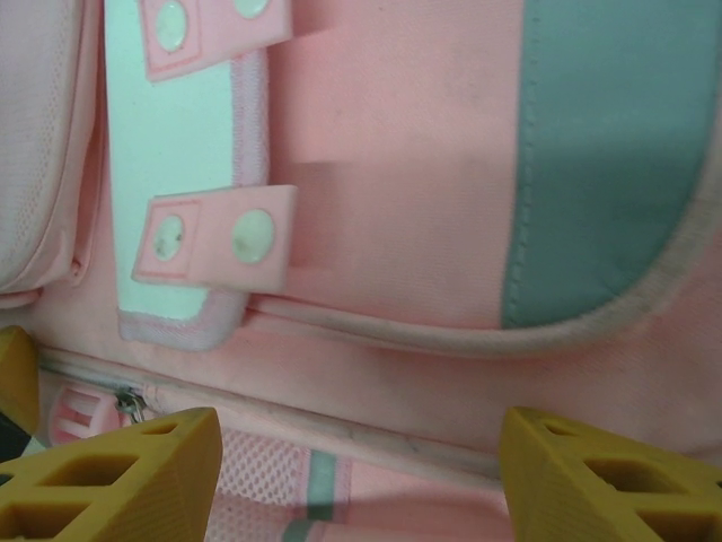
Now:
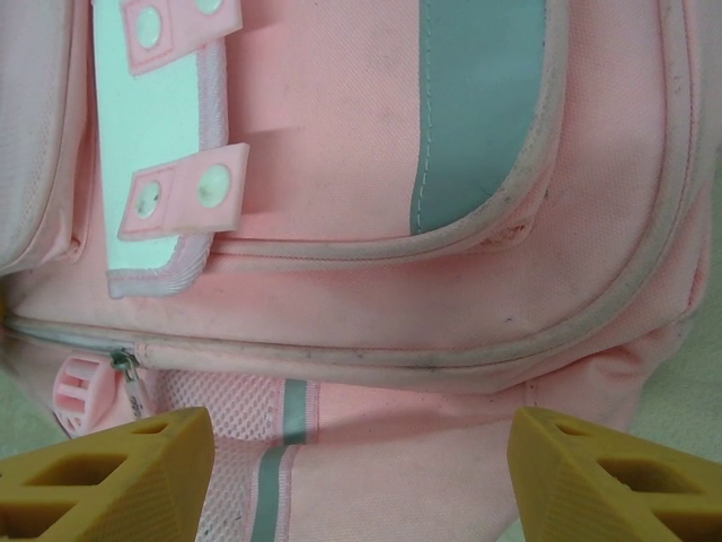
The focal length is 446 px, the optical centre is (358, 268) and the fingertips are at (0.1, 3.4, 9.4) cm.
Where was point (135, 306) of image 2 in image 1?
[148, 348]
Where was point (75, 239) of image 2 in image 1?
[76, 262]
